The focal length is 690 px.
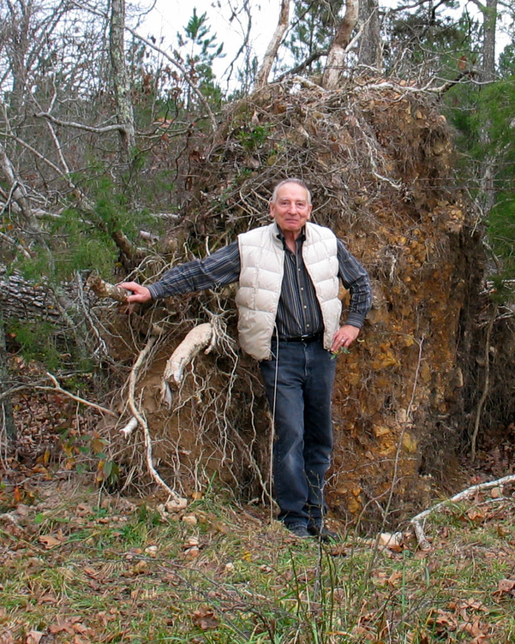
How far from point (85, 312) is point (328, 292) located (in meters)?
2.48

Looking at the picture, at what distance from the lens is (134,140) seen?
7258mm

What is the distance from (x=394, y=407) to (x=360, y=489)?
840 mm

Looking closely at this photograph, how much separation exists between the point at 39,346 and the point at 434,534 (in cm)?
369

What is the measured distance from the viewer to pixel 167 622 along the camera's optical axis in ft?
10.8

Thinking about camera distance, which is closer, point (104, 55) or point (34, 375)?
point (34, 375)

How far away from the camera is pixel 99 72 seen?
1023 centimetres

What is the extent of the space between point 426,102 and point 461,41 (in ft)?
25.3

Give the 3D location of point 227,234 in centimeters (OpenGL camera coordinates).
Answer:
(-26, 74, -584)

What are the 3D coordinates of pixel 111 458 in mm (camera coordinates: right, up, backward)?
(-1076, -1002, -5102)

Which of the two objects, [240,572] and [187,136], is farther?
[187,136]

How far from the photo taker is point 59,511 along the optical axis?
4.72 meters

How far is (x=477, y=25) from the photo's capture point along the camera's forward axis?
1316 cm

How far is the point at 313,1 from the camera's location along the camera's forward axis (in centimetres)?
1101

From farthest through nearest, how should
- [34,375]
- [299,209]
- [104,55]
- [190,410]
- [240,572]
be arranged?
[104,55] → [34,375] → [190,410] → [299,209] → [240,572]

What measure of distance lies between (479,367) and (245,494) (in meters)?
3.58

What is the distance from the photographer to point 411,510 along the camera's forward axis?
21.0 ft

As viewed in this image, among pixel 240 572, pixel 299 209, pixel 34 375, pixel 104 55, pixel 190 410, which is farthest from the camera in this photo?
pixel 104 55

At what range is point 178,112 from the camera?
762cm

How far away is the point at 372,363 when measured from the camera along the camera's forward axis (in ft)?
20.6

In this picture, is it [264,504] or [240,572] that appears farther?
[264,504]

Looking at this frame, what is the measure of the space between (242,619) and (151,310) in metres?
3.01

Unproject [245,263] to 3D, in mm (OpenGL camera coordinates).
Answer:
(-83, 395, -4711)
